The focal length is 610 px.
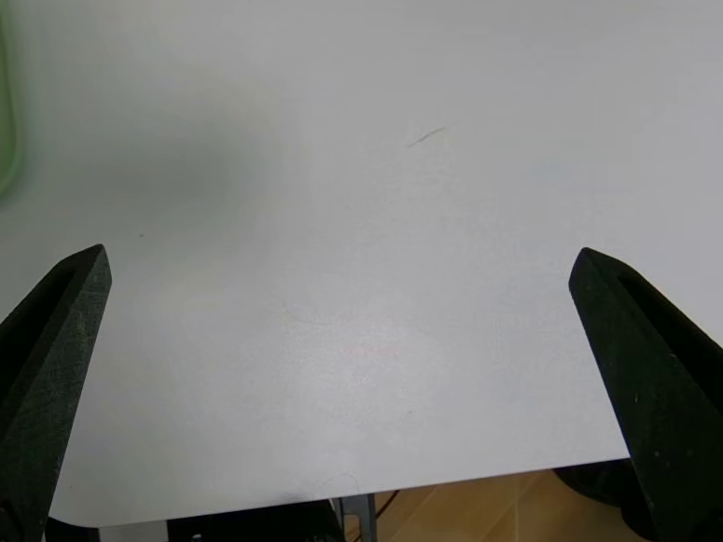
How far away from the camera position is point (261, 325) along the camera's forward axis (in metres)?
0.311

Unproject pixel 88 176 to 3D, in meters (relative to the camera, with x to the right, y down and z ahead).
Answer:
(-0.134, -0.047, 0.284)

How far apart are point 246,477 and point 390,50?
235 mm

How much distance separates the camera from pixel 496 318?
1.122 feet

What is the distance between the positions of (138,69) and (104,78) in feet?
0.057

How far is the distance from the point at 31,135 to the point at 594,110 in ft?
0.960

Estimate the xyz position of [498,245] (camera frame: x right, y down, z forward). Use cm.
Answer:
(7.2, -1.3, 33.9)

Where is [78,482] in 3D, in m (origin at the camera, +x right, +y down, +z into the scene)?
(-0.146, 0.110, 0.293)

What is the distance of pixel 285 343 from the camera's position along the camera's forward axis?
31.5 centimetres

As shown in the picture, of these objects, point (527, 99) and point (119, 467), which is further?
point (527, 99)

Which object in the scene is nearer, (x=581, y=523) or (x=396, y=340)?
(x=396, y=340)

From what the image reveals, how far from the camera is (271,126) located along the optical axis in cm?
30.5

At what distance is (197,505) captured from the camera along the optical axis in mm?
309

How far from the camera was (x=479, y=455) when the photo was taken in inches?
13.62

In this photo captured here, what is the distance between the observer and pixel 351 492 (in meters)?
0.329

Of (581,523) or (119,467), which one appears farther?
(581,523)

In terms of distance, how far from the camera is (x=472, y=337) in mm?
339

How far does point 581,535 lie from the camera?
56.77 inches

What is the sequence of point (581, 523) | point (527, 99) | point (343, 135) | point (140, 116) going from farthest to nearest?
point (581, 523) → point (527, 99) → point (343, 135) → point (140, 116)

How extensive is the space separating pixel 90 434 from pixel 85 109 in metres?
0.163

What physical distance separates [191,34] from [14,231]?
13.0cm

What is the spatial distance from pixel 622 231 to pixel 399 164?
0.133 meters

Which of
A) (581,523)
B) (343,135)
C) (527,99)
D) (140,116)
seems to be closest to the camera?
(140,116)
